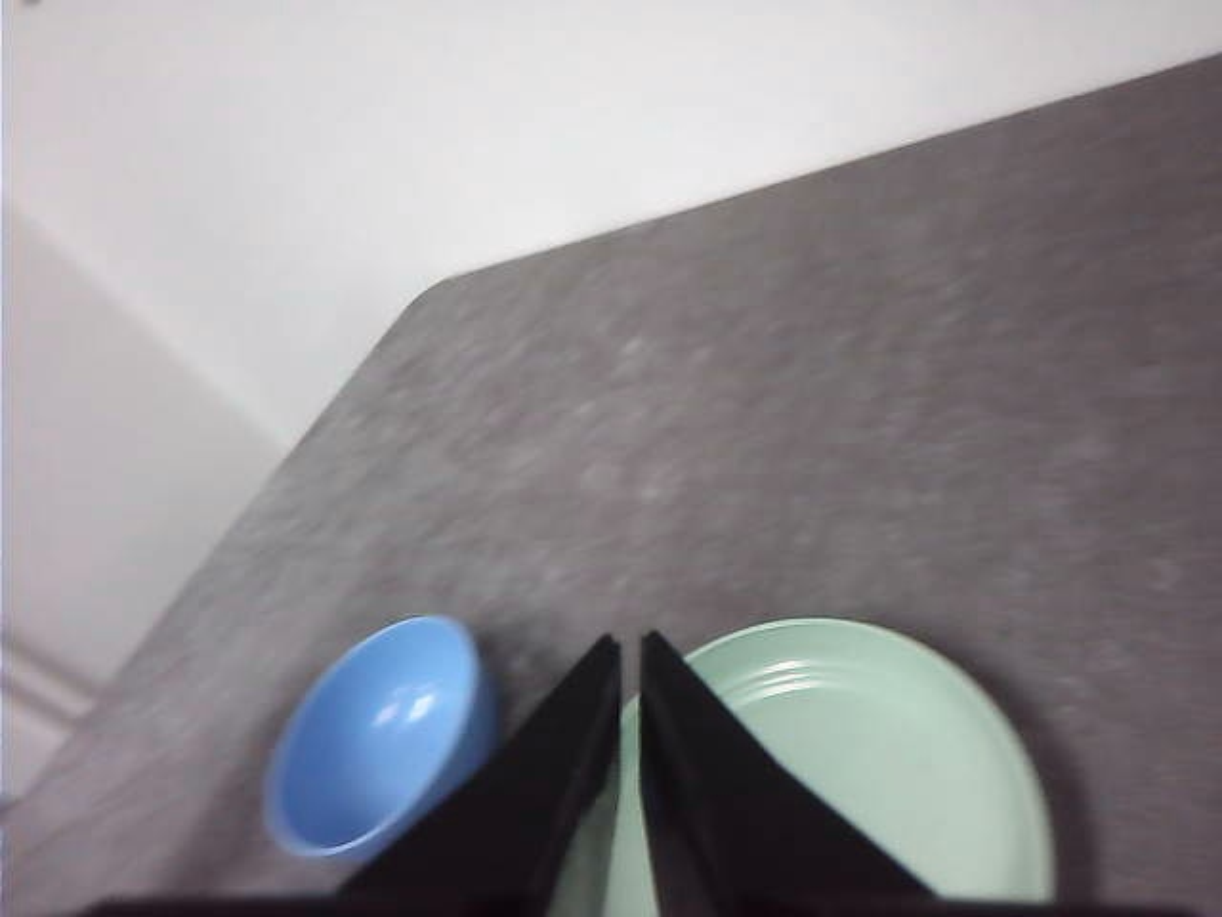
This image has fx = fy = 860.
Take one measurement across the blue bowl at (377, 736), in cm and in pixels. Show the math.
Actual size: about 13.8 cm
Opposite edges: (269, 834), (478, 655)
Size in the image = sqrt((478 - 269)^2 + (834 - 655)^2) = 275 px
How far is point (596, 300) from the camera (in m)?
0.80
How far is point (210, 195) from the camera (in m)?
1.08
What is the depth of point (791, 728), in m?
0.39
